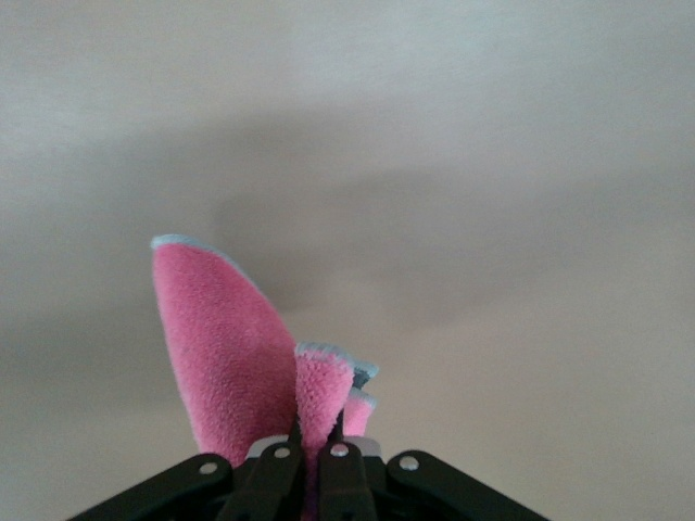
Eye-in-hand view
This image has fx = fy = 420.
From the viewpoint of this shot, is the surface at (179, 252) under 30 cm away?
yes
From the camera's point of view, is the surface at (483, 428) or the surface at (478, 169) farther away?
surface at (483, 428)
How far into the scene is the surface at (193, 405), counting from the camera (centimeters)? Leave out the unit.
15.9
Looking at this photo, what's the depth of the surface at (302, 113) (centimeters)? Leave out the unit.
33.3
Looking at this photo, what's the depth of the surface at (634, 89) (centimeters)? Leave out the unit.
32.8
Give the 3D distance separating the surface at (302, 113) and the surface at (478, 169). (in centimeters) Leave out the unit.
15.2
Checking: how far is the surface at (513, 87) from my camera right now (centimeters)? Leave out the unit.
32.6
